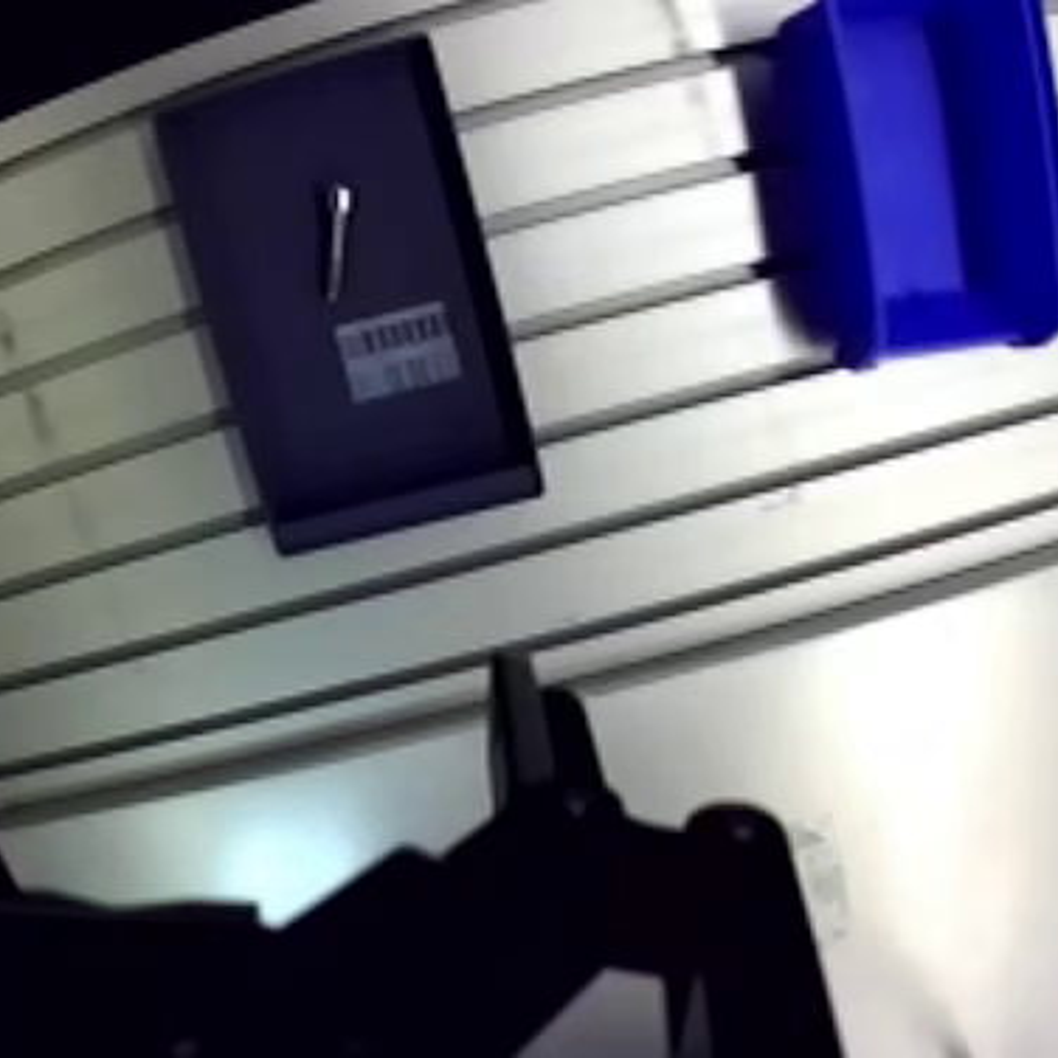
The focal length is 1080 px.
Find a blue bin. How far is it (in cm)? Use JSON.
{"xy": [915, 97], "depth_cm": 43.3}
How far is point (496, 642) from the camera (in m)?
0.534
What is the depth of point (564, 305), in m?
0.477
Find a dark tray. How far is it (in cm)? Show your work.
Position in the image: (372, 384)
Endpoints: (213, 336), (484, 263)
Size in the image = √((484 - 213)² + (336 - 263)²) = 281 px
True size ≈ 12.6 cm
Depth = focal length × true size / size in the image = 1080 × 12.6 / 281 = 48.4 cm
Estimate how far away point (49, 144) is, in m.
0.465
